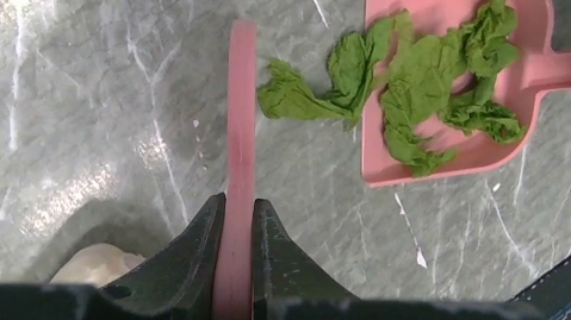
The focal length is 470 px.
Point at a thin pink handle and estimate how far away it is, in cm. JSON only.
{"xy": [551, 71], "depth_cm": 33.6}
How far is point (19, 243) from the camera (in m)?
0.274
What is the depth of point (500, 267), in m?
0.428
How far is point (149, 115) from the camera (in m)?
0.274
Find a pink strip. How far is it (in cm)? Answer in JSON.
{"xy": [233, 280], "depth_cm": 8.1}
